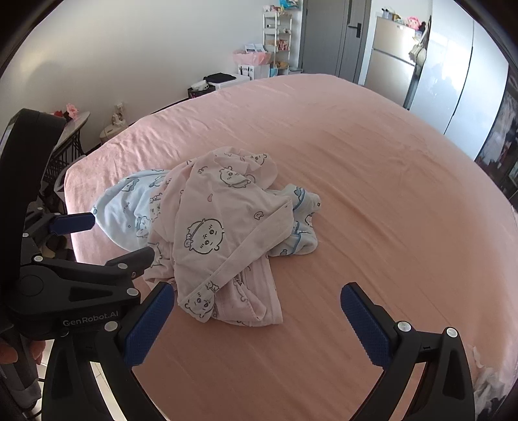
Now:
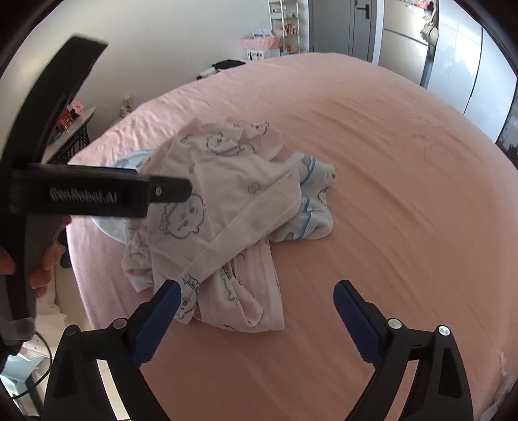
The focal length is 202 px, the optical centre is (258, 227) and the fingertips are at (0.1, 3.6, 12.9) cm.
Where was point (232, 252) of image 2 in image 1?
[244, 265]
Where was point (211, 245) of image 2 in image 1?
[228, 259]
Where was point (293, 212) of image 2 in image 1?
[287, 234]
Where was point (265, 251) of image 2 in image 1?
[265, 264]
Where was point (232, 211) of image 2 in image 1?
[243, 233]
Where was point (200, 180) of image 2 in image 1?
[217, 208]
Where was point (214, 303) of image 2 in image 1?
[230, 304]
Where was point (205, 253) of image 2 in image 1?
[224, 265]
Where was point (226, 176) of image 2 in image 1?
[238, 205]
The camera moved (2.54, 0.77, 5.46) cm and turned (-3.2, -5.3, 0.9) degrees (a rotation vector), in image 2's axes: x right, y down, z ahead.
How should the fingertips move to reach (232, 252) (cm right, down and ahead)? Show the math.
Match in image 1: (244, 265)
Lens distortion: small
With the camera's turn undone = (244, 265) rotated by (3.2, 5.3, -0.9) degrees = (263, 253)
Disparity in x = 263 - 232 = 31 px
Pixels from centre = 263 - 258 = 5 px
Depth = (focal length · move right - pixels from centre · move ahead) / disparity = (202 · 2.54 - 5 · 5.46) / 31 = (513.08 - 27.3) / 31 = 485.78 / 31 = 15.7 cm
Right of the camera = (x - centre x) · depth / focal length = (232 - 258) · 15.7 / 202 = -2.0 cm
Down from the camera = (y - centre y) · depth / focal length = (252 - 227) · 15.7 / 202 = 1.9 cm
From the fingertips = (right, down, depth) - fingertips = (-2.0, 1.9, 15.7) - (0.1, 3.6, 12.9) = (-2.1, -1.7, 2.8) cm
Between the fingers? no
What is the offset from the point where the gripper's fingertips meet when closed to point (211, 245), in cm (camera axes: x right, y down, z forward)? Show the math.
Match in image 1: (228, 259)
Lens distortion: small
With the camera's turn undone = (228, 259) rotated by (3.2, 5.3, -0.9) degrees = (247, 248)
Disparity in x = 247 - 211 = 36 px
Pixels from centre = 247 - 258 = -11 px
Depth = (focal length · move right - pixels from centre · move ahead) / disparity = (202 · 2.54 - (-11) · 5.46) / 36 = (513.08 - (-60.06)) / 36 = 573.14 / 36 = 15.9 cm
Right of the camera = (x - centre x) · depth / focal length = (211 - 258) · 15.9 / 202 = -3.7 cm
Down from the camera = (y - centre y) · depth / focal length = (245 - 227) · 15.9 / 202 = 1.4 cm
From the fingertips = (right, down, depth) - fingertips = (-3.7, 1.4, 15.9) - (0.1, 3.6, 12.9) = (-3.8, -2.2, 3.0) cm
Between the fingers? no
